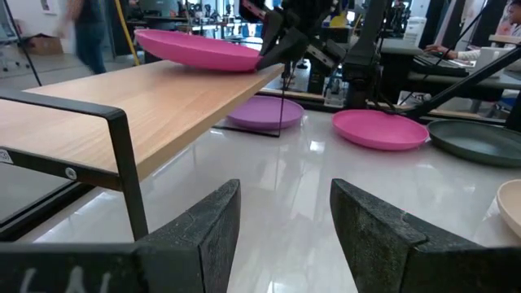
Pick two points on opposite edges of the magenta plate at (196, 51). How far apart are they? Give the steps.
True span: about 15.8 cm
Opposite edges: (137, 40), (257, 62)
Apparent span = sqrt((257 - 137)^2 + (62 - 40)^2) = 122 px
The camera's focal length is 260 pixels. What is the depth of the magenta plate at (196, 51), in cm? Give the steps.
Depth = focal length * true span / apparent span = 260 * 15.8 / 122 = 33.7 cm
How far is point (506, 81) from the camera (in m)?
0.897
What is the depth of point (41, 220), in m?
0.309
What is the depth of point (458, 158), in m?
0.504
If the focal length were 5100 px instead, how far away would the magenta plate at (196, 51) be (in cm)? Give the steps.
Depth = focal length * true span / apparent span = 5100 * 15.8 / 122 = 660.5 cm
